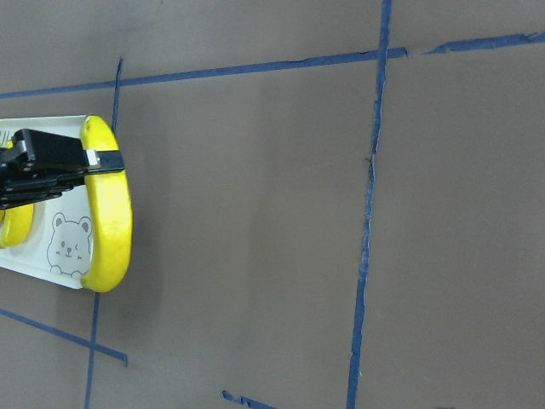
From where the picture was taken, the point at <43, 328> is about 26 inches away.
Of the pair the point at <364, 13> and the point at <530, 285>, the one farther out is the point at <364, 13>.
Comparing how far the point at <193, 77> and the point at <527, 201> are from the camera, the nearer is the point at <527, 201>.
